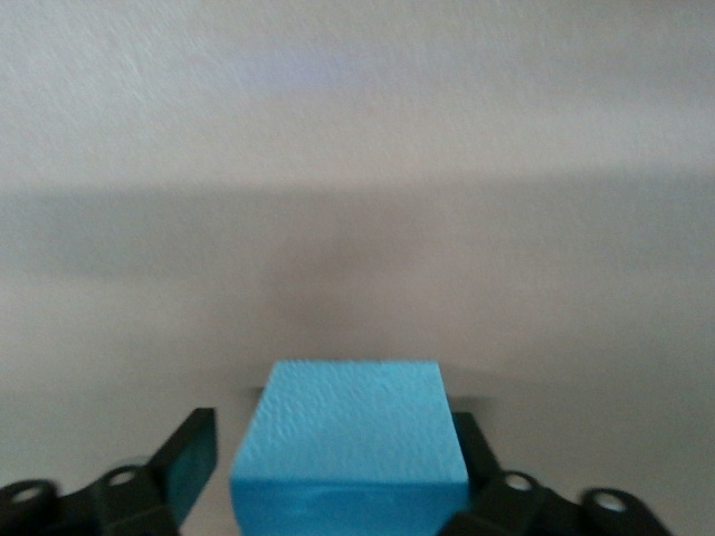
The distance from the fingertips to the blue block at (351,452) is 5.1 cm.
